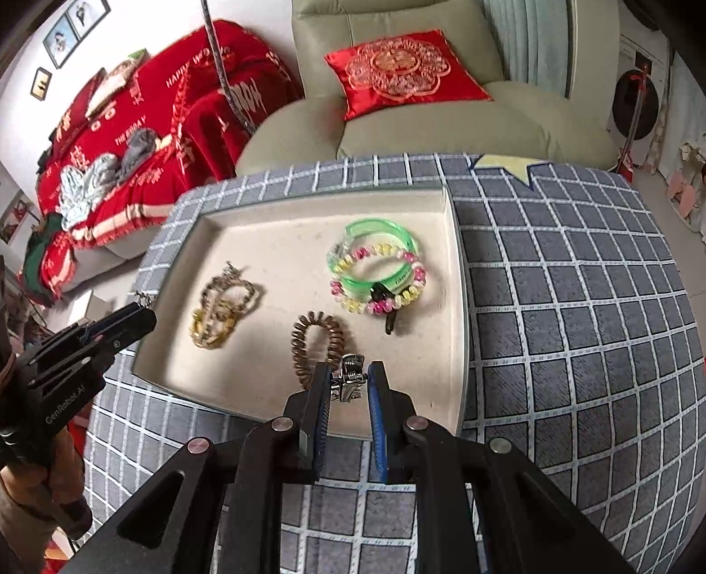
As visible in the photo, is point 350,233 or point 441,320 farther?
point 350,233

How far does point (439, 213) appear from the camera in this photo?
25.8cm

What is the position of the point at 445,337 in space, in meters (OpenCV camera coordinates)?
(0.069, 0.037, 0.196)

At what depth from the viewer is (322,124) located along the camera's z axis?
61.6 cm

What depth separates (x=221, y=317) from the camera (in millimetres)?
234

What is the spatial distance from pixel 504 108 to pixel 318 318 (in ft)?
2.348

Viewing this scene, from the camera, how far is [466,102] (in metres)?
0.561

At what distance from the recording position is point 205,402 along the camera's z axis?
0.204 metres

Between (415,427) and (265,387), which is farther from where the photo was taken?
(265,387)

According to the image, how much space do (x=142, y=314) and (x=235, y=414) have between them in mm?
107

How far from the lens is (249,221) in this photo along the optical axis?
305mm

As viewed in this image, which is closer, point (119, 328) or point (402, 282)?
point (119, 328)

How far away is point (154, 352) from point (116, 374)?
0.107 metres

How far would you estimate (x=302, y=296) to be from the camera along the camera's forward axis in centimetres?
23.9

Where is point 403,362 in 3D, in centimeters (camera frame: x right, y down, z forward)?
(3.6, 5.4, 19.2)

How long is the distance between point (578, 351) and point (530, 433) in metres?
0.078

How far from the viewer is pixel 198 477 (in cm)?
5.0
